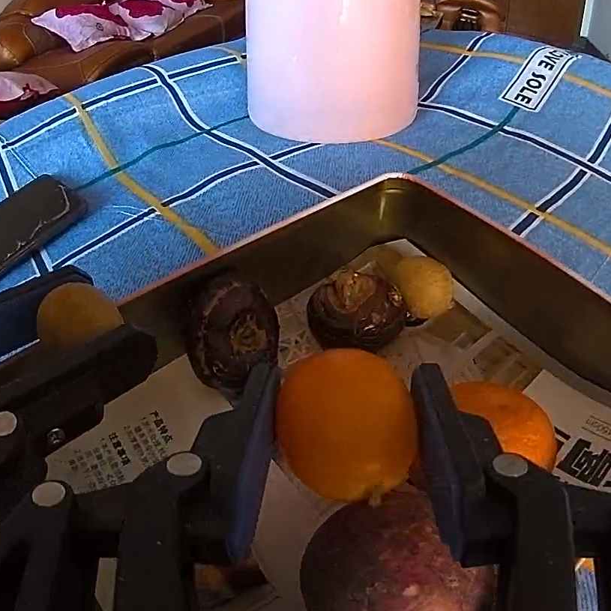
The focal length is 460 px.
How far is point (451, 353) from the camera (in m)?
0.181
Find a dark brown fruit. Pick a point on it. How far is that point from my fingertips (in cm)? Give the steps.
Where the fingertips would meet: pixel (345, 385), depth: about 12.9 cm
Dark brown fruit: pixel (359, 311), depth: about 17.0 cm
Forward = object depth - fingertip depth = 17.0 - 12.9 = 4.1 cm
Right of the fingertips: about 0.5 cm
Down from the fingertips: about -1.7 cm
Straight-line distance = sqrt(forward^2 + right^2 + down^2) = sqrt(4.1^2 + 0.5^2 + (-1.7)^2) = 4.5 cm
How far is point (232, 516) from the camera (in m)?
0.068
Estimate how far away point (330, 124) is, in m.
0.312
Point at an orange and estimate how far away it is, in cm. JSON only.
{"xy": [346, 416], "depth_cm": 9.5}
